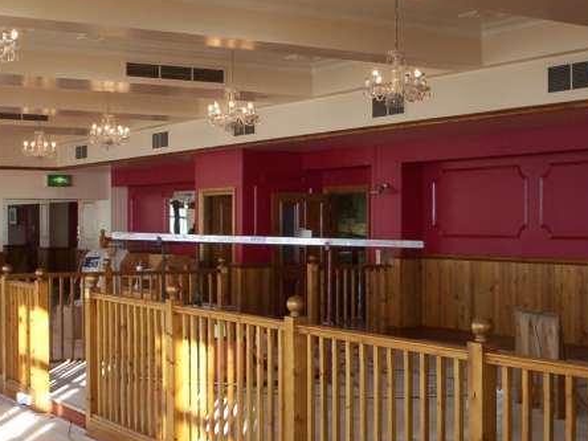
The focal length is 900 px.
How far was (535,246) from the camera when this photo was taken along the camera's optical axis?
32.6 feet

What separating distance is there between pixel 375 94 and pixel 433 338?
4.17 m

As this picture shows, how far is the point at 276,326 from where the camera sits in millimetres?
4214

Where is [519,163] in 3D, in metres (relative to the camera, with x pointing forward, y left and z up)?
(10.12, -2.54, 0.64)

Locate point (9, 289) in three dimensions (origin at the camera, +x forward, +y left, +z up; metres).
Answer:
(7.30, 2.29, -0.56)

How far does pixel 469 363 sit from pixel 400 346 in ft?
1.28

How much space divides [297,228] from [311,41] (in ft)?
18.5

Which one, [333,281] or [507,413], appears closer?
[507,413]

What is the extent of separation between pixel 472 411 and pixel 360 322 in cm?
708

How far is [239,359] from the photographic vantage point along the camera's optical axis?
4.39 meters

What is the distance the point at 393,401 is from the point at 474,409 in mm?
428

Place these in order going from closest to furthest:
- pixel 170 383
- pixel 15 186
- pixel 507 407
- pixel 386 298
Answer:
pixel 507 407
pixel 170 383
pixel 386 298
pixel 15 186

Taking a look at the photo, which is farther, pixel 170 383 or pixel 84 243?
pixel 84 243

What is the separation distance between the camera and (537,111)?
8298 mm

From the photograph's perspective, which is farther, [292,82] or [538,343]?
[292,82]

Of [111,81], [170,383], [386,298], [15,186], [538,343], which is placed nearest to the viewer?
[170,383]

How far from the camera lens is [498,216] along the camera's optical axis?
34.0 feet

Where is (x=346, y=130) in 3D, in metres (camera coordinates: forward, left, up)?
(10.40, -0.60, 1.04)

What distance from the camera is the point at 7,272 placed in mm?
7484

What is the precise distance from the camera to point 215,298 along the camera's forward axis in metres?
11.2

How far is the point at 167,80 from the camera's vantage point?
9361mm

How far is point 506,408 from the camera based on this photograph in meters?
3.25

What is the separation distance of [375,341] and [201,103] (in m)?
9.03
